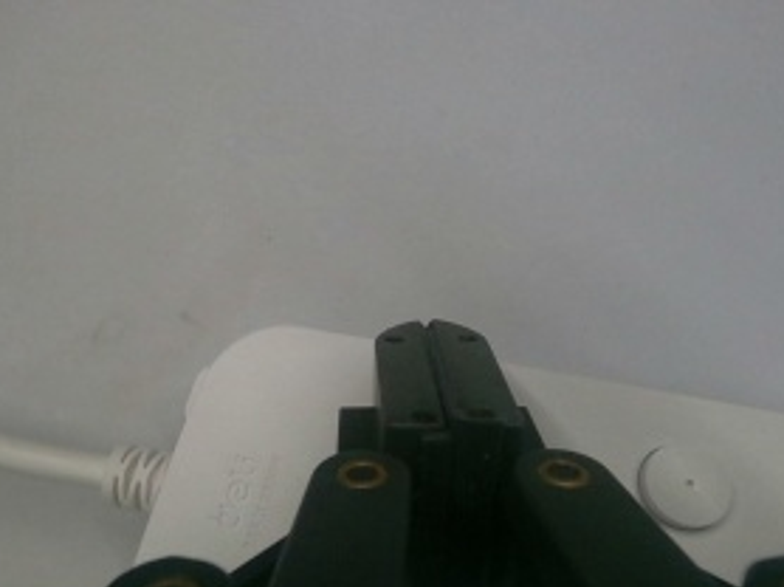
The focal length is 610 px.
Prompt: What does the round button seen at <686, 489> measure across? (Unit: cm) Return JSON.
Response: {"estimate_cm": 1.5}

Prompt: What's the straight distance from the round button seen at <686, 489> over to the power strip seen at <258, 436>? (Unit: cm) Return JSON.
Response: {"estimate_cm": 7.4}

